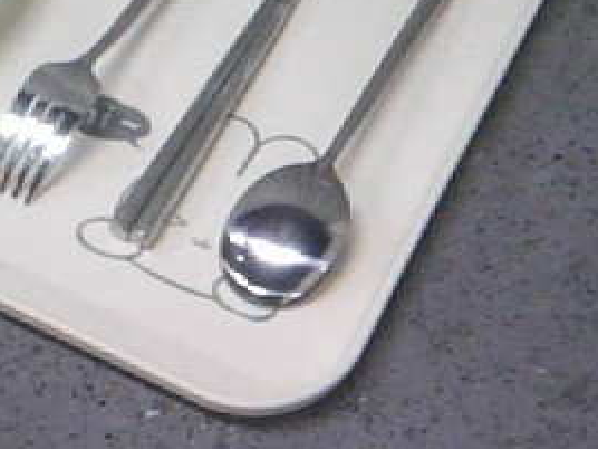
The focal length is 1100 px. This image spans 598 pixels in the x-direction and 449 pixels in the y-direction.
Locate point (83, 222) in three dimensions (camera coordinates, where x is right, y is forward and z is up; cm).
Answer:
(-6.7, 33.8, 0.1)

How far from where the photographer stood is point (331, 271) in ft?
1.095

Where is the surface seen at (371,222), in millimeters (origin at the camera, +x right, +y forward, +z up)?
(22, 347, 1)

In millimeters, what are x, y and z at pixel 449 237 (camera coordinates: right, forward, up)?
(47, 348, -4)

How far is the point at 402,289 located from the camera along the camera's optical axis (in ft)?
1.100

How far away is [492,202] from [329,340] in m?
0.077

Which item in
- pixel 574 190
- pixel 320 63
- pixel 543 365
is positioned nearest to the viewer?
pixel 543 365

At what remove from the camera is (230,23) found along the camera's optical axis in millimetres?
395

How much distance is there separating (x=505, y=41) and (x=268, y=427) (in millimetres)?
172

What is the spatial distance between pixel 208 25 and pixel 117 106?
0.049 meters

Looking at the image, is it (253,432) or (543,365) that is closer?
(253,432)

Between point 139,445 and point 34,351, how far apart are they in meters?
0.044

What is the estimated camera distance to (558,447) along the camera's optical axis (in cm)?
30.7

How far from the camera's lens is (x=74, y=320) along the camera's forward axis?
0.316 metres

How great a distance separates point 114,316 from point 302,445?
0.067m

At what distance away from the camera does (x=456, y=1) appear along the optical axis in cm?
41.0

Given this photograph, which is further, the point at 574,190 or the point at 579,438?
the point at 574,190

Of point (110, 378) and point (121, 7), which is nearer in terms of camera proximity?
point (110, 378)

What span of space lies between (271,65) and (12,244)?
113 mm

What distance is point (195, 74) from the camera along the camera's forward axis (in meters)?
0.379

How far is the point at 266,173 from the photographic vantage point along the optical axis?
0.338 m

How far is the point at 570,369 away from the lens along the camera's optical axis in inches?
12.68

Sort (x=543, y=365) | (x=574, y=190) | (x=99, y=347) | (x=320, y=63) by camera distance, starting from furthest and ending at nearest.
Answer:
(x=320, y=63) → (x=574, y=190) → (x=543, y=365) → (x=99, y=347)
